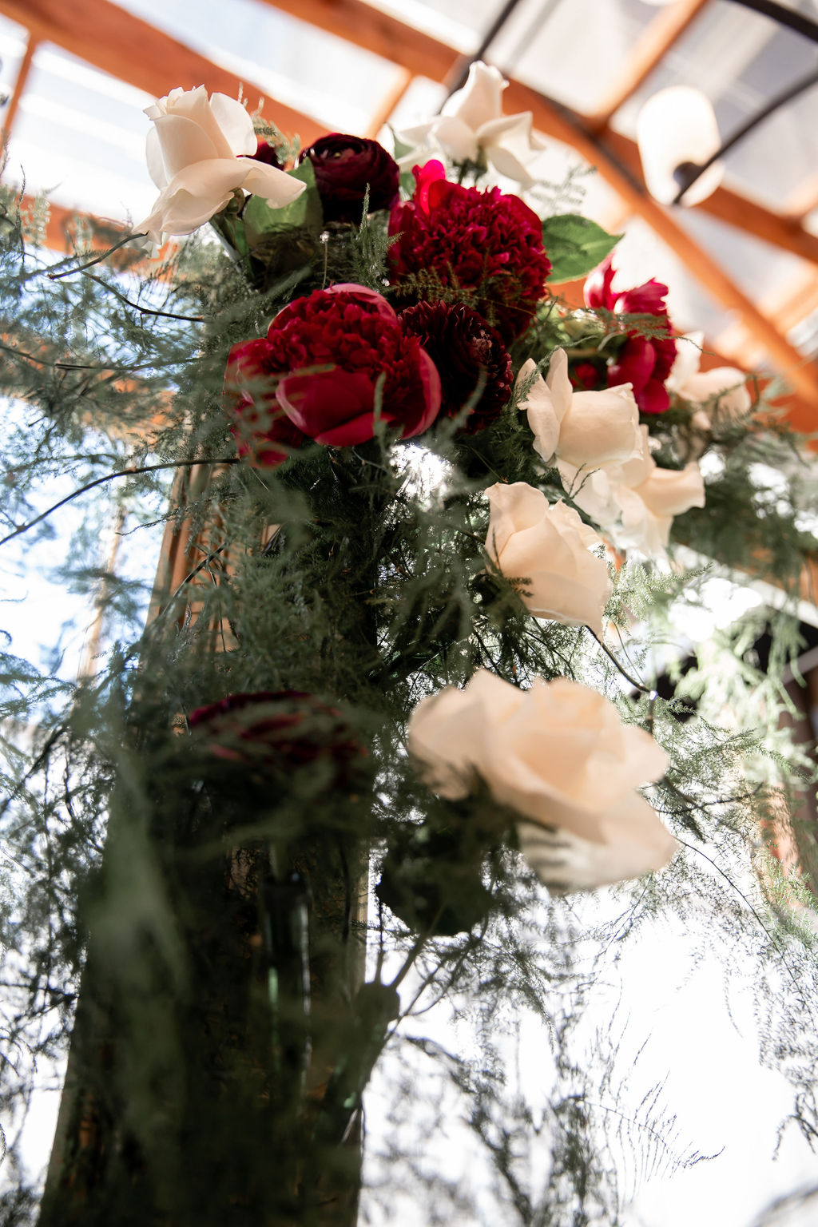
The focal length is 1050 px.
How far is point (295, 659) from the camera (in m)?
0.461
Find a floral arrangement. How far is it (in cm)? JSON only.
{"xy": [462, 382], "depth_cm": 53.5}
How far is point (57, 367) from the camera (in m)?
0.514
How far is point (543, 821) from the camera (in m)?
0.373
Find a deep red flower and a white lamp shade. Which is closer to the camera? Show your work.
Deep red flower: at (470, 248), depth: about 57.6 cm
White lamp shade: at (678, 142), depth: about 176.4 cm
Compare the depths: 57.6 < 176.4
Answer: deep red flower
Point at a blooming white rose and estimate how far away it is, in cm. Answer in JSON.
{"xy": [551, 773], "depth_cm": 36.7}
